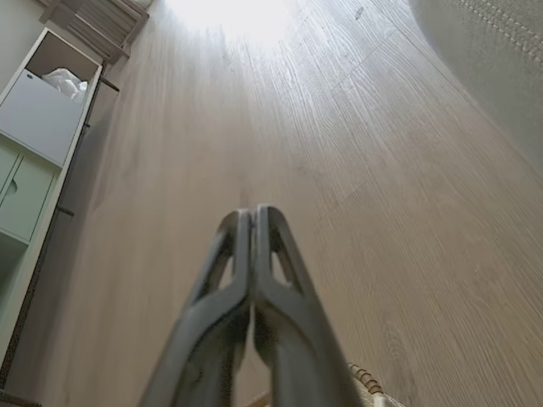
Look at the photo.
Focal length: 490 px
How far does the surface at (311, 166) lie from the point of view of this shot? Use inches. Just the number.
38.0

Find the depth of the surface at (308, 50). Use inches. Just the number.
47.2

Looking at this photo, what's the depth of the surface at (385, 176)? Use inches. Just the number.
31.4

